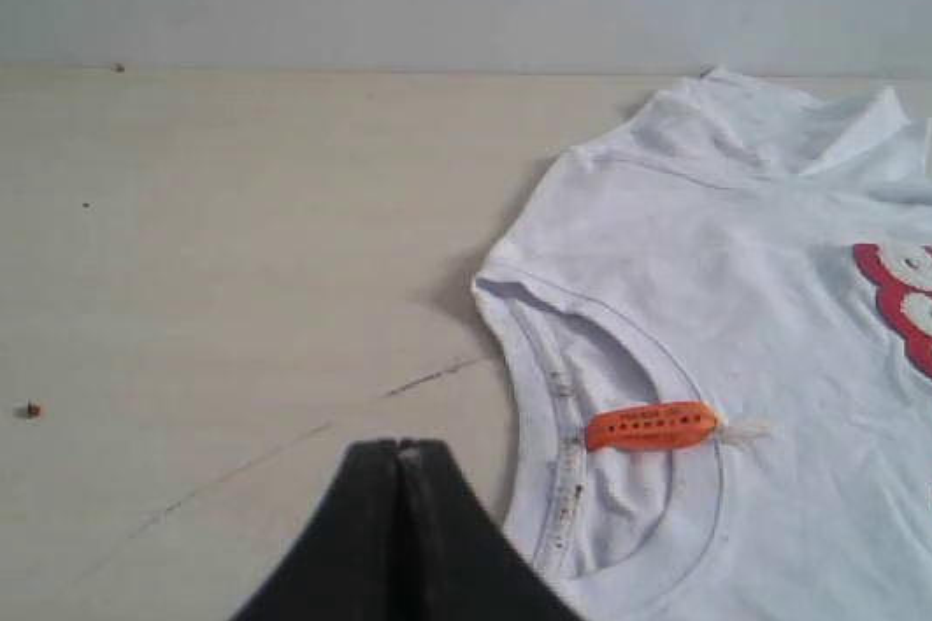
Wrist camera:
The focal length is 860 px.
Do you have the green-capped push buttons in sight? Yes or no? No.
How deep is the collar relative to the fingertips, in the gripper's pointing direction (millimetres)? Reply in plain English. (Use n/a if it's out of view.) 141 mm or so.
